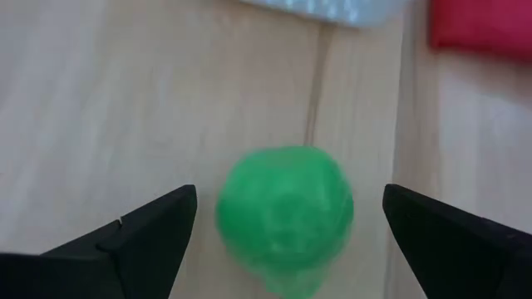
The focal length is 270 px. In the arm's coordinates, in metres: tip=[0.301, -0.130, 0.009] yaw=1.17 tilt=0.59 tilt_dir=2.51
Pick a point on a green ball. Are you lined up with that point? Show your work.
Green ball: pixel (286, 213)
Where the gripper would land: (293, 199)
Error right in the picture ~ -0.006 m
Error up in the picture ~ -0.006 m
Picture right, in the arm's axes = (cos(yaw), sin(yaw)) = (cos(1.17), sin(1.17)) = (0.390, 0.921)
Picture up, in the arm's axes = (-sin(yaw), cos(yaw)) = (-0.921, 0.390)
Move = error right * picture right + error up * picture up = -0.006 * (0.390, 0.921) + (-0.006) * (-0.921, 0.390) = (0.003, -0.008) m
Goal = tip + move = (0.301, -0.130) + (0.003, -0.008) = (0.304, -0.138) m
Length of the move = sqrt(0.003**2 + (-0.008)**2) = 0.009 m
Lined up (within 0.02 m)? 0.009 < 0.02, so yes
